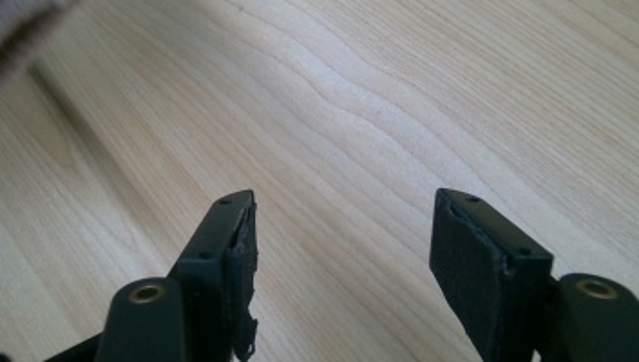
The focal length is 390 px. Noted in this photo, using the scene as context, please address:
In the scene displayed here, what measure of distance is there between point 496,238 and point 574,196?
4.48 inches

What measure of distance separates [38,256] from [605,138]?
25.0 centimetres

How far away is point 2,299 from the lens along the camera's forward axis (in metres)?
0.161

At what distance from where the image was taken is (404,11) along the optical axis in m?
0.197

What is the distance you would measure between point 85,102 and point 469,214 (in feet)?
0.608

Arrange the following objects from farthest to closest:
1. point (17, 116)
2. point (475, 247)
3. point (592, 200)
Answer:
point (17, 116), point (592, 200), point (475, 247)

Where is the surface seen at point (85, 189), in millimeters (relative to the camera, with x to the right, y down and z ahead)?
(-106, 4, 175)

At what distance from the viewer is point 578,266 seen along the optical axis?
0.510 ft

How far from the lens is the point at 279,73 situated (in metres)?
0.189

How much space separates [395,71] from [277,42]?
0.194 ft

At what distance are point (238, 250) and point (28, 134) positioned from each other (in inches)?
6.63

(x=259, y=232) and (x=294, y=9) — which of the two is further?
(x=294, y=9)

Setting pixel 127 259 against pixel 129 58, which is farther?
pixel 129 58

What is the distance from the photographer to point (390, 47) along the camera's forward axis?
19.1 cm

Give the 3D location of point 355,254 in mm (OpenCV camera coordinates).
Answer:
(15, 30, 161)

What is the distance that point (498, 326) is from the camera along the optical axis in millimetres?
73

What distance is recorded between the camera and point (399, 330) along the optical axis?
0.494 ft

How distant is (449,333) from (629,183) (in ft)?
0.323

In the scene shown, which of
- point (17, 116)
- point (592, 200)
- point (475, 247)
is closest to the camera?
point (475, 247)

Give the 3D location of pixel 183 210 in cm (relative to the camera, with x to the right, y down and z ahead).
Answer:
(-5.9, 1.3, 17.0)

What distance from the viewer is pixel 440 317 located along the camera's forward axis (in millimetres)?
152

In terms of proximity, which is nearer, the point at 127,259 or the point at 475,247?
the point at 475,247

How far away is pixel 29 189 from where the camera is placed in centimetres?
17.6
